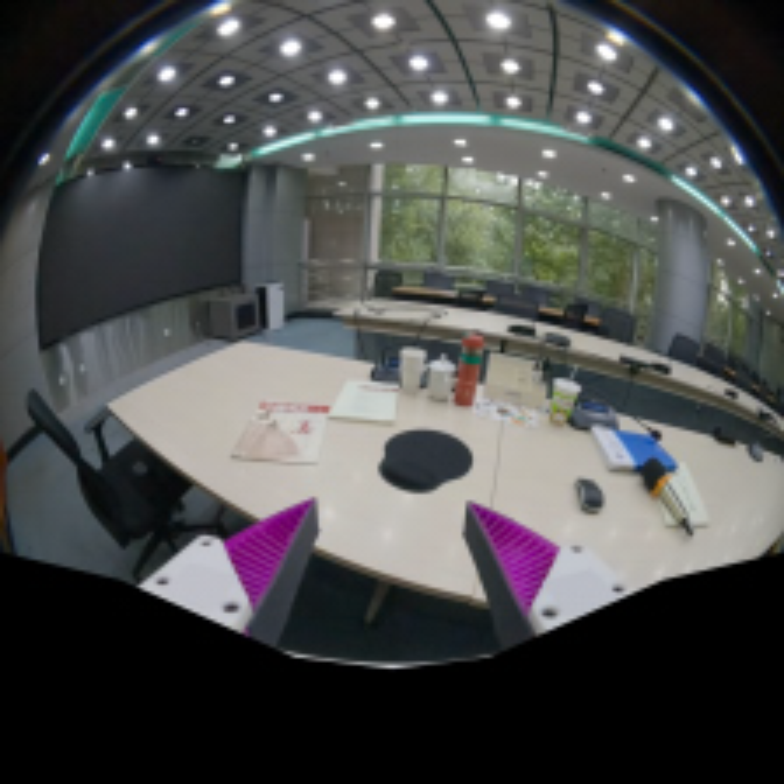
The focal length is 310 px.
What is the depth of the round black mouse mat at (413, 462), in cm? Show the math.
Real span ≈ 21.1 cm
Opposite edges: (379, 462), (470, 462)
Apparent span = 470 − 379 = 91 px
Distance from the camera = focal length × real span / apparent span = 310 × 21.1 / 91 = 71.9 cm
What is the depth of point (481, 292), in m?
3.127
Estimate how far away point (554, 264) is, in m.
4.623
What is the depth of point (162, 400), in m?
0.852
